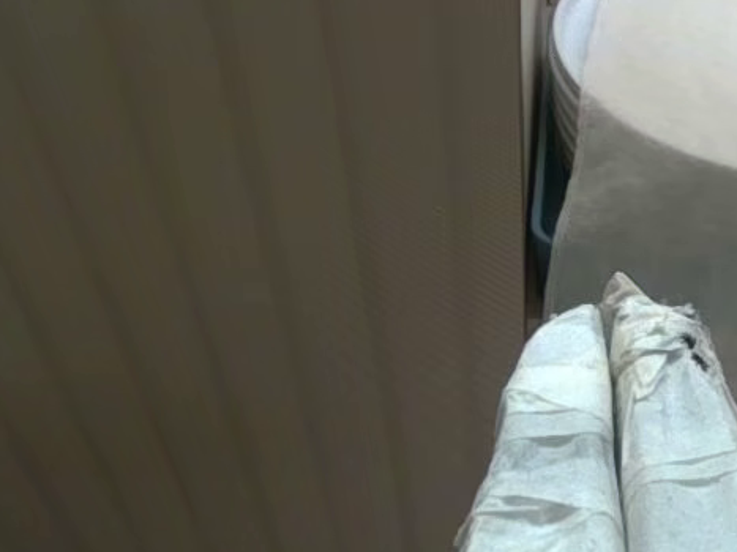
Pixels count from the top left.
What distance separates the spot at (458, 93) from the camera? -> The depth is 40.3 cm.
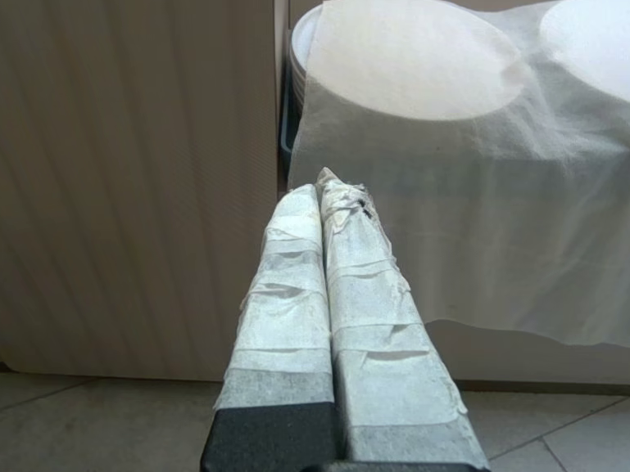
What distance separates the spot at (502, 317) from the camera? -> The depth is 62.2 cm.
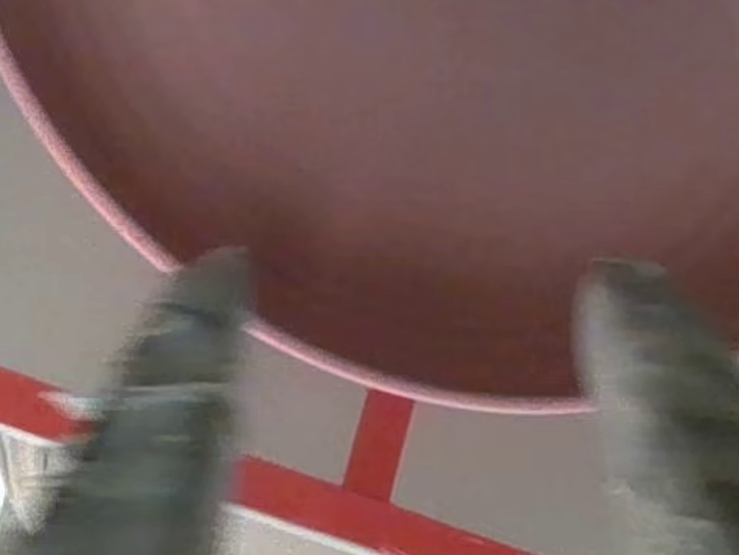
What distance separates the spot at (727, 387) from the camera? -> The depth is 11.7 cm.
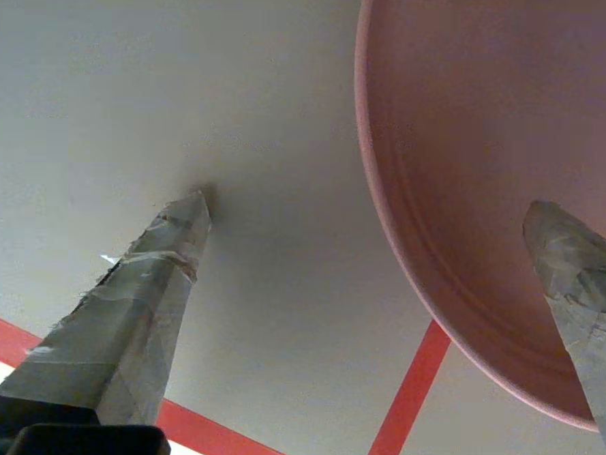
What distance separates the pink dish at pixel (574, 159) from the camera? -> The depth is 14.3 cm.
